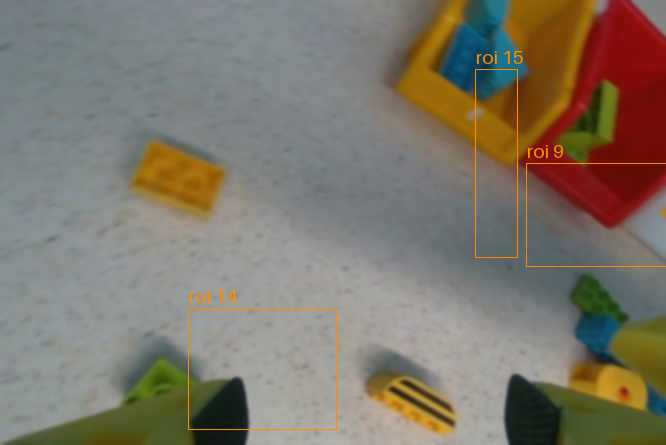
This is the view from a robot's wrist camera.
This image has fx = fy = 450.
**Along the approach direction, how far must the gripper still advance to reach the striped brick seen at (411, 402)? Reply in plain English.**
15.5 cm from the fingertips.

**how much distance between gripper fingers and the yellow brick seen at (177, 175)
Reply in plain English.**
Something like 23.2 cm.

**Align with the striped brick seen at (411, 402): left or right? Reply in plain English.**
Pretty sure it's right.

